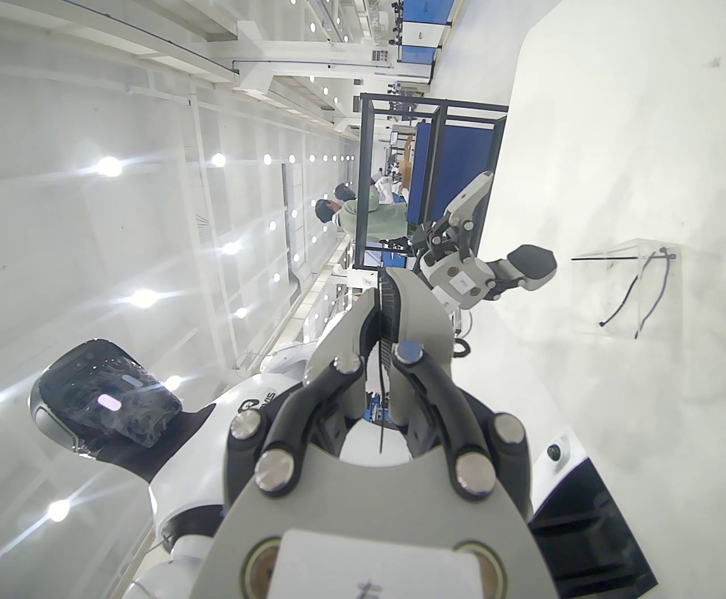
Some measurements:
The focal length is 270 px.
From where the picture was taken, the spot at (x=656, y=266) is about 10 in away.
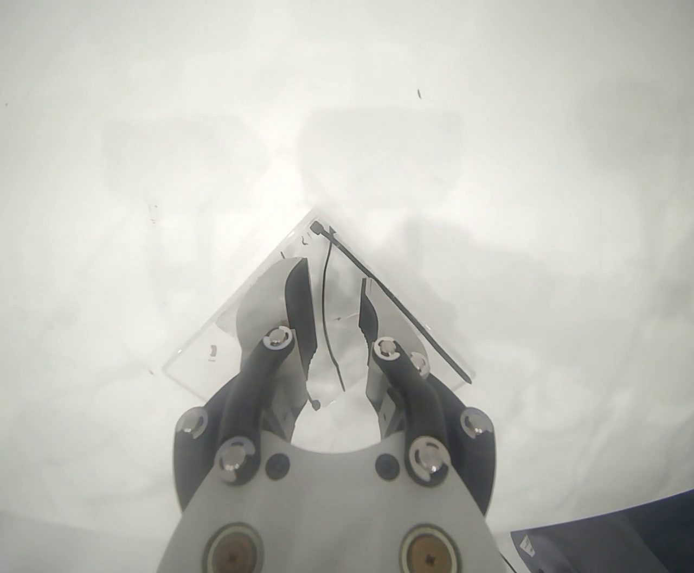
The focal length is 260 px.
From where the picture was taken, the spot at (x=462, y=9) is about 4 in away.
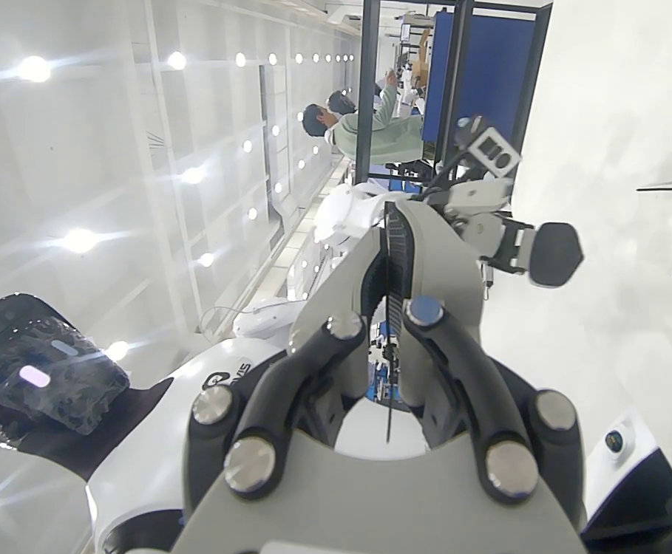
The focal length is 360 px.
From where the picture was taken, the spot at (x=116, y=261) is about 155 in away.
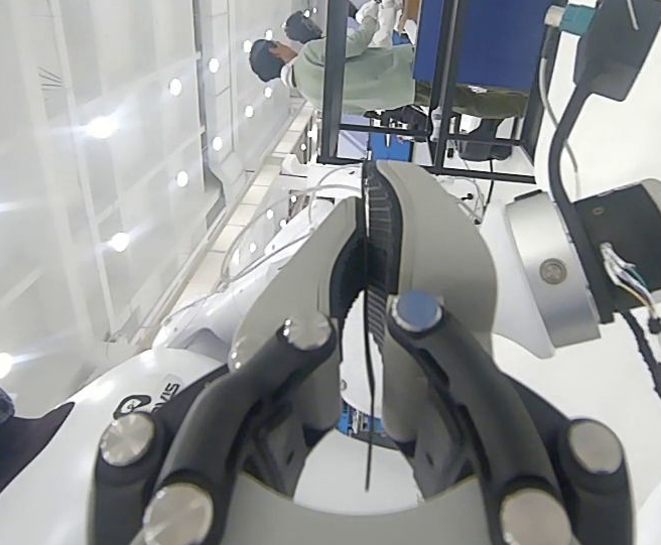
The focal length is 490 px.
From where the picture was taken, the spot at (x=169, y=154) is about 222 in away.
